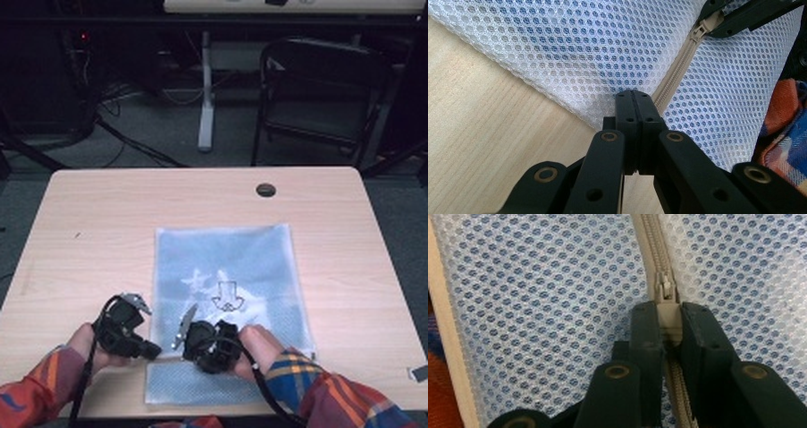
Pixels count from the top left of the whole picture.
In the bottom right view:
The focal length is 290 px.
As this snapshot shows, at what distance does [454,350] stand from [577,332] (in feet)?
0.14

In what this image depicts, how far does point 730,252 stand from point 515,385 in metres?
0.09

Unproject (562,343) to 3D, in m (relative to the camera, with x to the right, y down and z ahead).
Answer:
(-0.017, 0.007, 0.093)

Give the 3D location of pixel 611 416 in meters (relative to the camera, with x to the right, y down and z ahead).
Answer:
(-0.001, 0.018, 0.055)

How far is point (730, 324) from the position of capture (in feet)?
0.31

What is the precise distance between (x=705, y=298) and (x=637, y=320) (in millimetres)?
28

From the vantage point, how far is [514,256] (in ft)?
0.31

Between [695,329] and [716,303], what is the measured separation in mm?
24

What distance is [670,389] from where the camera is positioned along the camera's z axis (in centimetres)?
9.2

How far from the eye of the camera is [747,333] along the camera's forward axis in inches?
3.74

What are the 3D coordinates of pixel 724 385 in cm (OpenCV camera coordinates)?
(2.6, 1.6, 6.9)

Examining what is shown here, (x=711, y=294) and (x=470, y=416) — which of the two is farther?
(x=470, y=416)

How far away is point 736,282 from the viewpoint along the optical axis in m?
0.10

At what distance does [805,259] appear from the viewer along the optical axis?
4.41 inches

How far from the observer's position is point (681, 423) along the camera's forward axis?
90mm

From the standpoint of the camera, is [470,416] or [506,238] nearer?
[506,238]

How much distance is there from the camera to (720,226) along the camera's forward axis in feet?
0.37

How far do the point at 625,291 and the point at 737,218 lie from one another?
0.194ft

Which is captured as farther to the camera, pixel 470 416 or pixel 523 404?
pixel 470 416

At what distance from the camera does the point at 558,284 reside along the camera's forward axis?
93 millimetres
